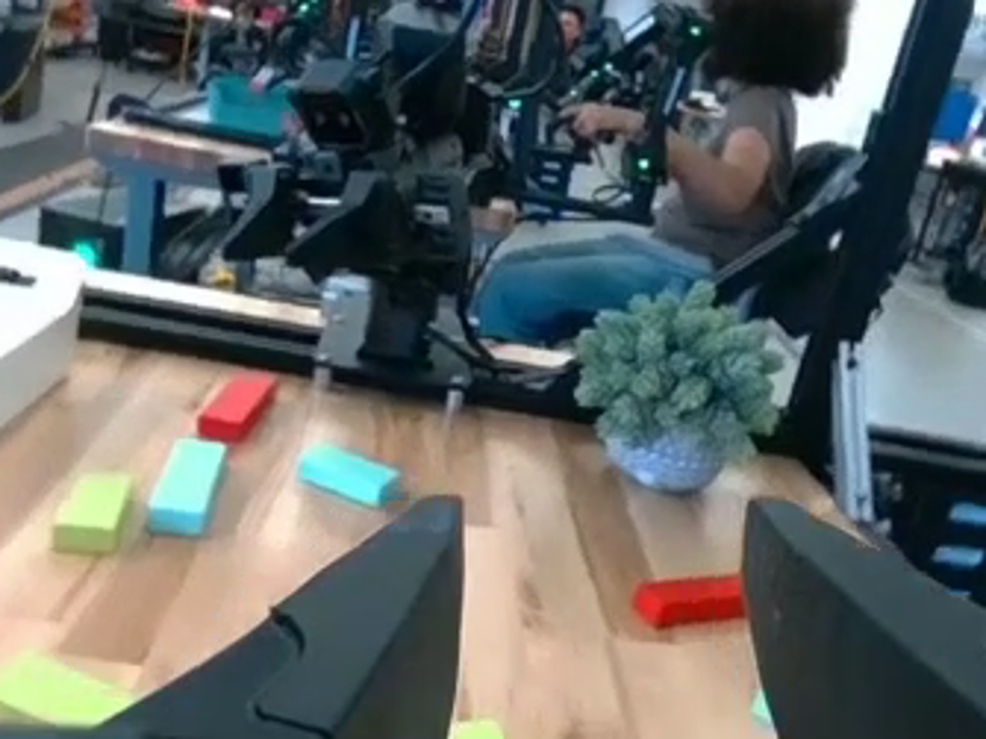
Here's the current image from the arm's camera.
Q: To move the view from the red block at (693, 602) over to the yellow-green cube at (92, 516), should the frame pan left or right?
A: Left.
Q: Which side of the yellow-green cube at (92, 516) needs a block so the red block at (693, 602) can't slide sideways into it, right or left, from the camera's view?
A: Right.
